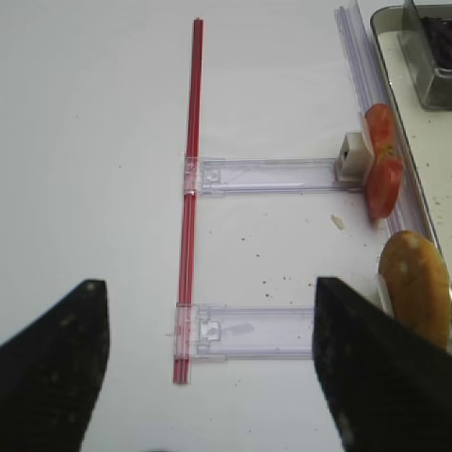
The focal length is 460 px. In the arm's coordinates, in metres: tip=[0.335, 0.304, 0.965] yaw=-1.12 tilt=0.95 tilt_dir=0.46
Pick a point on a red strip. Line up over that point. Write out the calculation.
Red strip: pixel (186, 250)
Going straight down, the gripper lands at: (214, 428)
Offset right in the image ≈ -0.019 m
Offset up in the image ≈ 0.129 m
Image right, in the arm's axes = (cos(yaw), sin(yaw)) = (cos(-1.12), sin(-1.12)) = (0.436, -0.900)
Image up, in the arm's axes = (-sin(yaw), cos(yaw)) = (0.900, 0.436)
Move = offset right × image right + offset up × image up = -0.019 × (0.436, -0.900) + 0.129 × (0.900, 0.436) = (0.108, 0.073) m
New position = tip + move = (0.335, 0.304) + (0.108, 0.073) = (0.443, 0.377) m
Length of the move = √(0.108² + 0.073²) = 0.130 m
Lined up already (within 0.02 m)? 0.130 ≥ 0.02, so no
